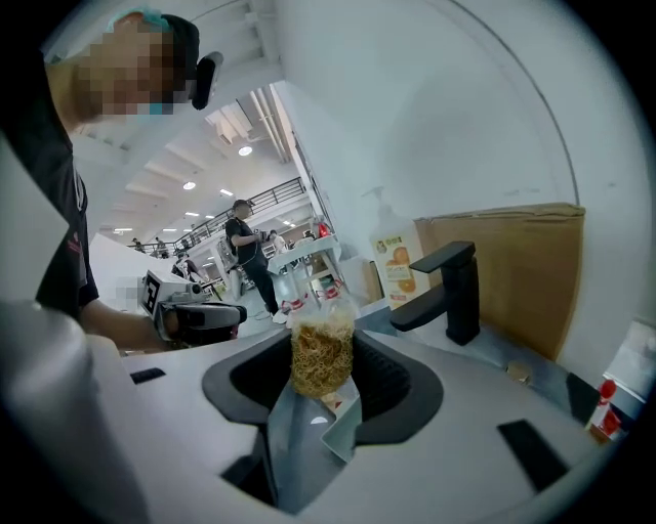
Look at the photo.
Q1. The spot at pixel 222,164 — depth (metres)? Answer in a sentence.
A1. I'd say 4.40m.

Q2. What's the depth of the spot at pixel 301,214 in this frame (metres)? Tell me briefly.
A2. Estimated at 5.90m.

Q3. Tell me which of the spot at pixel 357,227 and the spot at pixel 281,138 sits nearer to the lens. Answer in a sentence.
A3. The spot at pixel 357,227 is closer to the camera.

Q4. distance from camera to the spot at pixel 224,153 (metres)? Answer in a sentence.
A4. I'd say 4.10m.

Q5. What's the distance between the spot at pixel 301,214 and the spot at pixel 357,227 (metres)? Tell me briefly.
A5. approx 5.14m

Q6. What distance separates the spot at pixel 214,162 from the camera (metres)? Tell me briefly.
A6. Looks like 4.17m.

